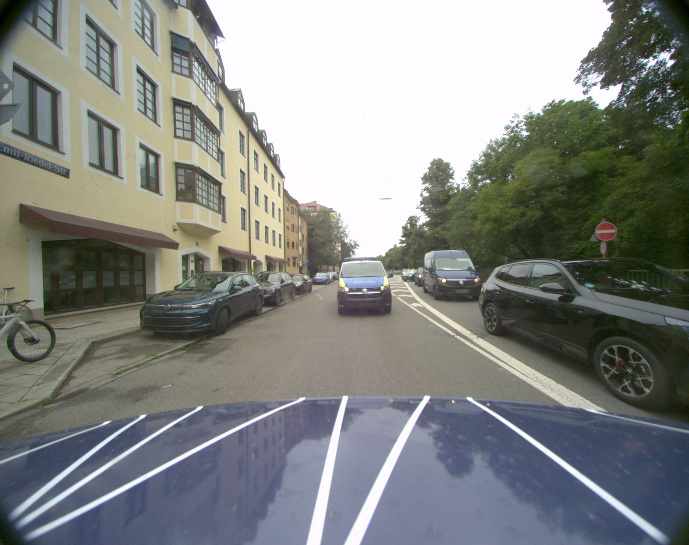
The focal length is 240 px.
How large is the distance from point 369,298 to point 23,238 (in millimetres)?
9515

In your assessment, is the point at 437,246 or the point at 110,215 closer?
the point at 110,215

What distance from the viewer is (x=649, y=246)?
1146cm

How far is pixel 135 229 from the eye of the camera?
9791 mm

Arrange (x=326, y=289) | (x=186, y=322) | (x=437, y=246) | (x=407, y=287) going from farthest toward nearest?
(x=437, y=246) > (x=326, y=289) > (x=407, y=287) > (x=186, y=322)

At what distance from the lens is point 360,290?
26.2 feet

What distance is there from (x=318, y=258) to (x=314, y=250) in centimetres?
1002

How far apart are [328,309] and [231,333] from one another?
4341 mm

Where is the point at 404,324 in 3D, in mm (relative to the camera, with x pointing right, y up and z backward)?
(1747, -1466, -7241)

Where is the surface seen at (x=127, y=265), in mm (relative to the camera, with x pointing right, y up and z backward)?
(-9395, 396, -10432)

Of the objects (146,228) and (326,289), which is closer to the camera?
(146,228)

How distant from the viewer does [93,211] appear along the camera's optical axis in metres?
8.18

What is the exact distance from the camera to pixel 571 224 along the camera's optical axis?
16708 millimetres

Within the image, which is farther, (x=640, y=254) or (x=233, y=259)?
(x=233, y=259)

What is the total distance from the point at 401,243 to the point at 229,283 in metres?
63.4

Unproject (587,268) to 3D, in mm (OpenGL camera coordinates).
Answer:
(15609, 417, -15658)

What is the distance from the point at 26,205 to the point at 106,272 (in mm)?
5066

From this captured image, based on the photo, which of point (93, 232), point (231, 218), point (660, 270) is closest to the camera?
point (93, 232)

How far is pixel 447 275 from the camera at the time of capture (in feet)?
37.3

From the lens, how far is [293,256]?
38.8 meters

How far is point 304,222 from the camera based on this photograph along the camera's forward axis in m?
50.1

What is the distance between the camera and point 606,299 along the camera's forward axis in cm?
392

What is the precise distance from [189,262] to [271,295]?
6156 millimetres
